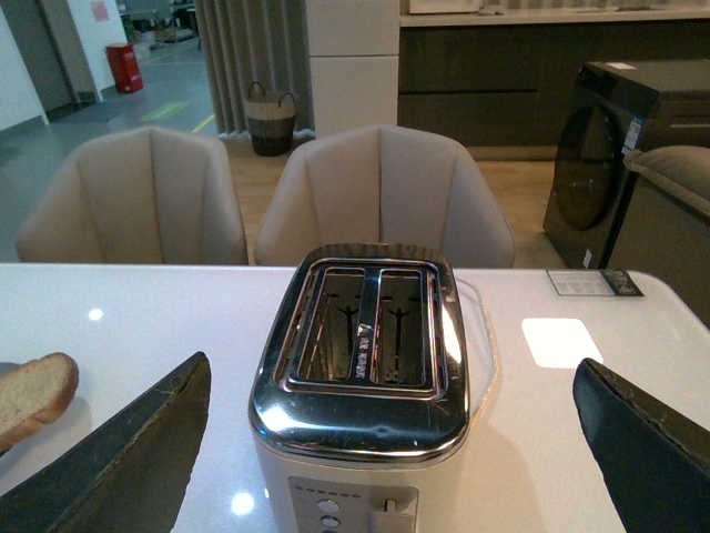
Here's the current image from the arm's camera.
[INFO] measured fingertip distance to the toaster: 0.210 m.
